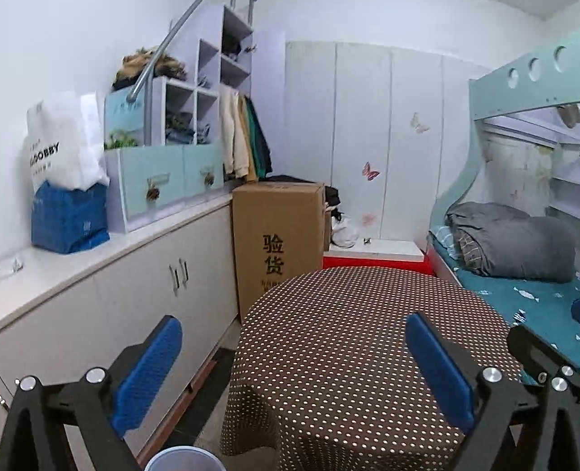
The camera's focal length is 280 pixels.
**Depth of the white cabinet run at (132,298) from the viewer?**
About 0.750 metres.

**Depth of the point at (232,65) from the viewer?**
About 1.550 metres.

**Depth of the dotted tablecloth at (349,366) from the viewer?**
About 0.398 metres.

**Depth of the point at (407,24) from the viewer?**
About 1.512 metres.

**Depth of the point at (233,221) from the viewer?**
About 1.436 metres.

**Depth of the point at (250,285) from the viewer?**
About 1.529 metres.

